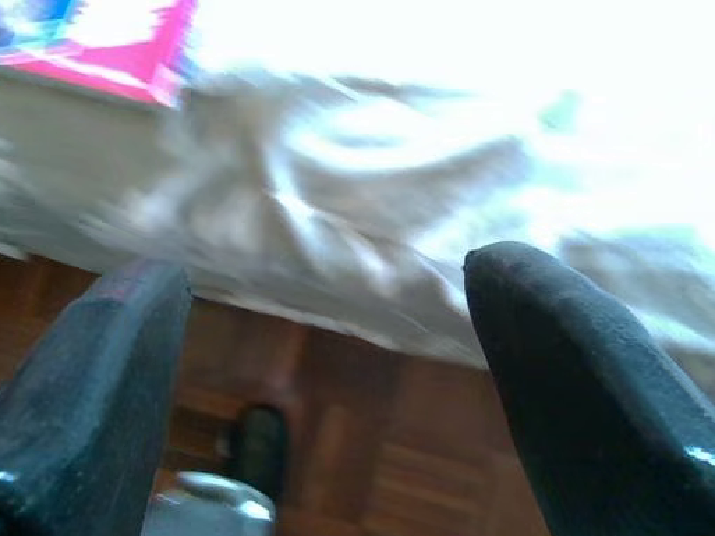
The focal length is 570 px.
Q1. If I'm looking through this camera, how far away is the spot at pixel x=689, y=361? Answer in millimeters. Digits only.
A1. 280

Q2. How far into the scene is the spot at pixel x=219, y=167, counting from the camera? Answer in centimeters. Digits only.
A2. 25.8

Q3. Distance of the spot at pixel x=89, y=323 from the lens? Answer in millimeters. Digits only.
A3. 67

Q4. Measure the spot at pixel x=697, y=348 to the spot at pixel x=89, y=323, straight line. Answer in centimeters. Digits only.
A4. 28.5

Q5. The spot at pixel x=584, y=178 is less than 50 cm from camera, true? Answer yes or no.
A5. yes

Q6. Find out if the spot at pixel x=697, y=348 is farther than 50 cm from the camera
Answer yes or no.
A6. no

